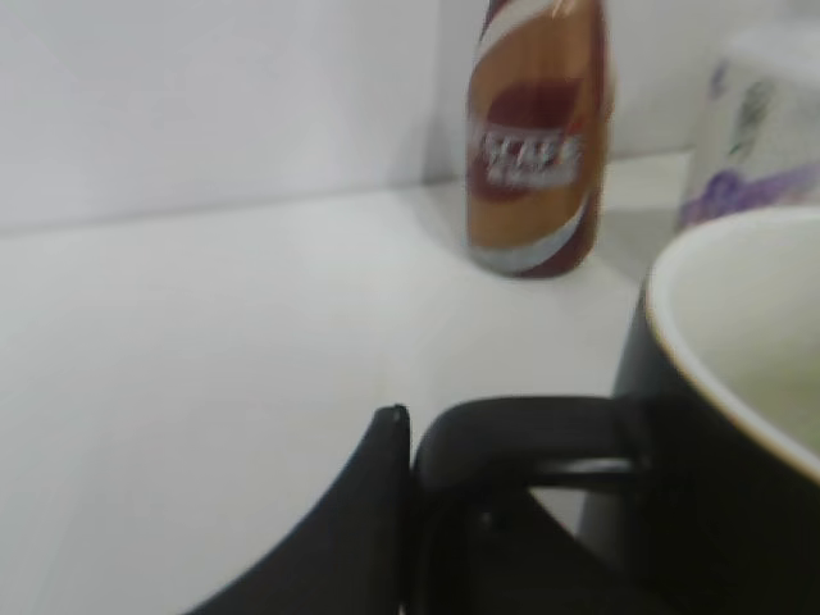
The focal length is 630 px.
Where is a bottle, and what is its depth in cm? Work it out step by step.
Position in the image: (540, 99)
Endpoints: (468, 138), (607, 138)
Size in pixels = 607 − 468 = 139 px
Physical size ≈ 5.2 cm
Depth = focal length × physical size / size in pixels = 630 × 5.2 / 139 = 23.6 cm
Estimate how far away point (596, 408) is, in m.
0.085
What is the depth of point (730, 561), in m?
0.073
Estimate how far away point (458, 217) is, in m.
0.308
